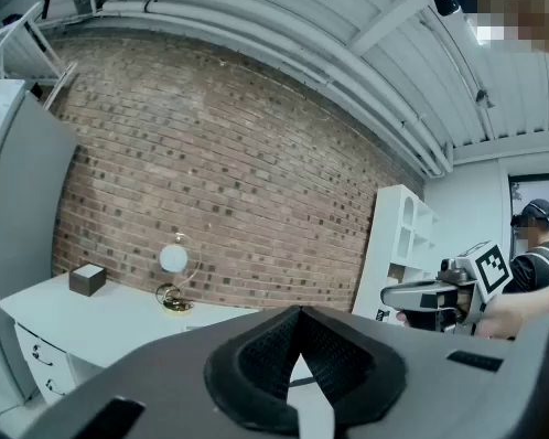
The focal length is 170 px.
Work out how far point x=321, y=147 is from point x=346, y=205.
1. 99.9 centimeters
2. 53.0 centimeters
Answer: 2. 53.0 centimeters
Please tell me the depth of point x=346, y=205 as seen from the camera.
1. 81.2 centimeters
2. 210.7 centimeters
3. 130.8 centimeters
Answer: 3. 130.8 centimeters
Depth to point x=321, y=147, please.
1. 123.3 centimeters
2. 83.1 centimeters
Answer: 1. 123.3 centimeters
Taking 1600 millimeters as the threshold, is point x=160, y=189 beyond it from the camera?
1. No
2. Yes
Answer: 1. No
